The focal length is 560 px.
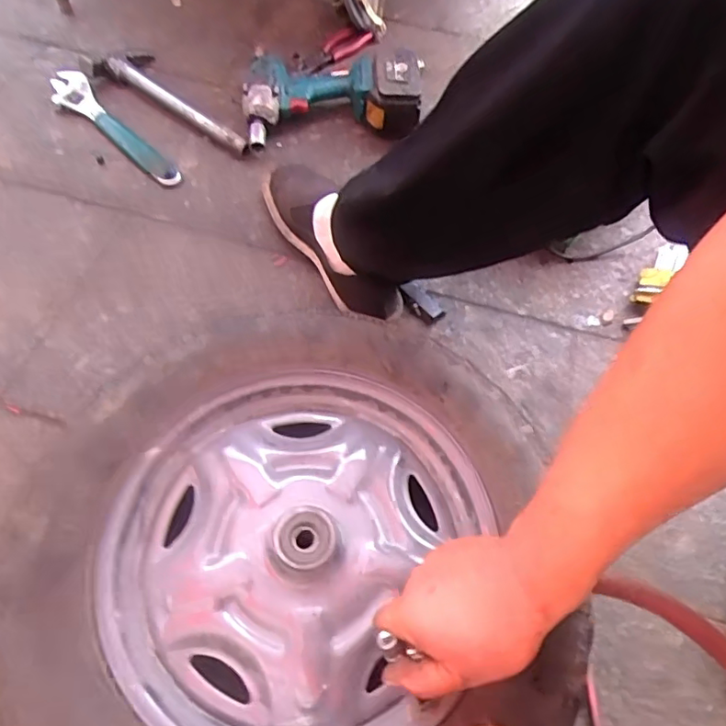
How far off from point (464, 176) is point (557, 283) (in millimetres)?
357

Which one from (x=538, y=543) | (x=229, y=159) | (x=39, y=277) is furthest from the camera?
(x=229, y=159)

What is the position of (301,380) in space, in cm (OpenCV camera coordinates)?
(-6.0, 1.8, 54.6)

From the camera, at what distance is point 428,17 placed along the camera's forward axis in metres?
1.116

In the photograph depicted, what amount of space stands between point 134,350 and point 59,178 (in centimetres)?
31.5

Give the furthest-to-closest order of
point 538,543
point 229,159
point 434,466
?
point 229,159
point 434,466
point 538,543

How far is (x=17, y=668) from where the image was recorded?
0.390 m

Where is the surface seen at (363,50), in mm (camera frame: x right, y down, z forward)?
(1, -564, 1006)

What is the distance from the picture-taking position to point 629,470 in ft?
0.978

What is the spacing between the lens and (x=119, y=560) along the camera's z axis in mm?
457

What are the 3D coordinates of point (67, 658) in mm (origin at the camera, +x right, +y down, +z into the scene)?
(-212, 212, 400)

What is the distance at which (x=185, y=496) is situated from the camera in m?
0.503

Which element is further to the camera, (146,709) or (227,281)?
(227,281)

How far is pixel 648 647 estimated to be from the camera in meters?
0.520

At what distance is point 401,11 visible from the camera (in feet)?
3.487

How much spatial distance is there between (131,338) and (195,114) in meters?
0.378

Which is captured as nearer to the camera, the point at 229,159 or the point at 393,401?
the point at 393,401

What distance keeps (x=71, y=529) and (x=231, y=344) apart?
0.206 meters

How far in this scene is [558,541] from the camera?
33.0 cm

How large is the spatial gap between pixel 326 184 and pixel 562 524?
1.817ft

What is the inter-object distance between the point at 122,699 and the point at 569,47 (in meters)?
0.525

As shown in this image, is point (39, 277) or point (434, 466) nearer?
point (434, 466)

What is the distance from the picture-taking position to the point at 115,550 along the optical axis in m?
0.457
